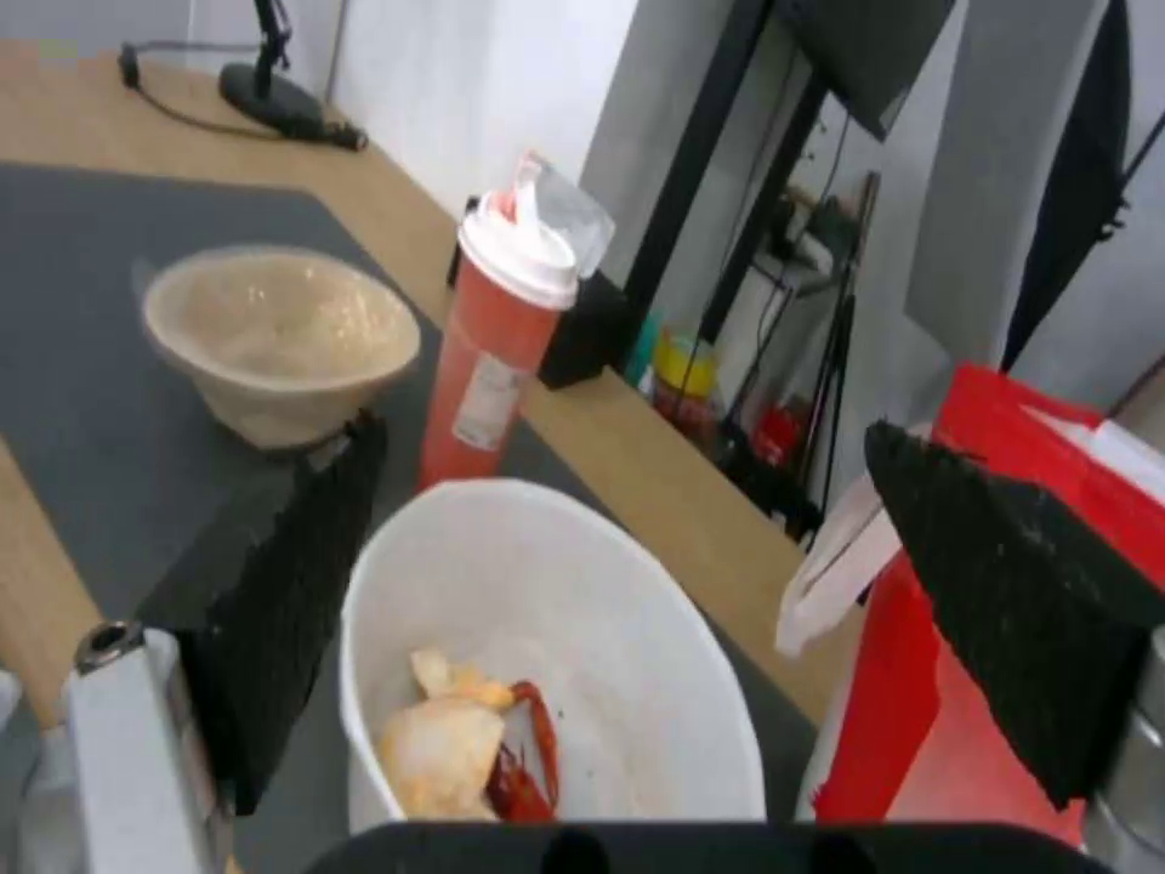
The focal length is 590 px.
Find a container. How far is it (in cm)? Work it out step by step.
Location: (520, 268)
Endpoints: (446, 330), (546, 347)
Size in pixels = √((546 - 446)² + (347 - 330)²) = 101 px
Actual size ≈ 7.1 cm
Depth = focal length × actual size / size in pixels = 590 × 7.1 / 101 = 41.5 cm
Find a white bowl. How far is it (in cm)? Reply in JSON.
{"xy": [289, 338], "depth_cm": 50.5}
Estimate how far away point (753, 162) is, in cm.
120.5
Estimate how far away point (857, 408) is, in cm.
242.0
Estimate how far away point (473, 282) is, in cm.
39.3
